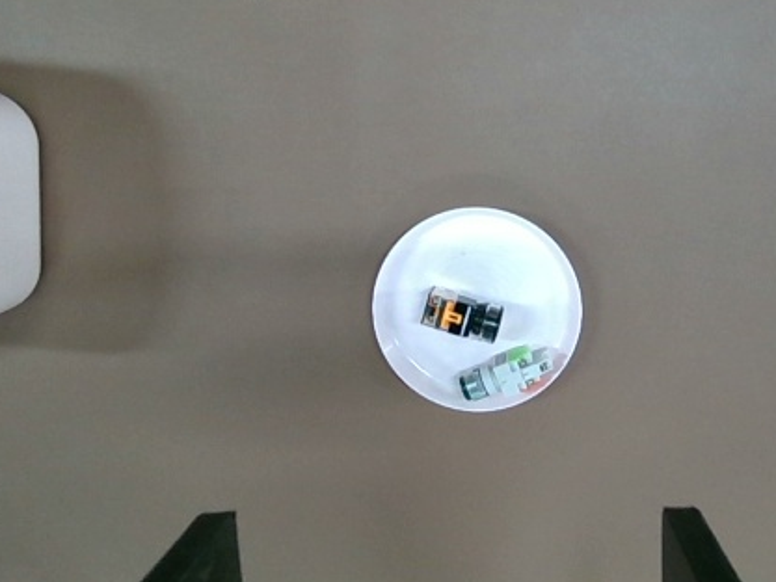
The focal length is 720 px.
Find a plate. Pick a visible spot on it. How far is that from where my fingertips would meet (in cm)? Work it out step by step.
Where the fingertips would meet: at (449, 523), depth ≈ 16.4 cm
Plate: at (490, 257), depth ≈ 64.1 cm
Ahead = object depth - fingertip depth = 64.1 - 16.4 = 47.7 cm
Right of the fingertips ≈ 0.5 cm
Down from the fingertips ≈ -6.3 cm
Total distance = sqrt(ahead^2 + right^2 + down^2) = sqrt(47.7^2 + 0.5^2 + (-6.3)^2) = 48.1 cm
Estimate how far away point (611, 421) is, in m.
0.664
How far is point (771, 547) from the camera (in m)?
0.679
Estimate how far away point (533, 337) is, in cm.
65.0
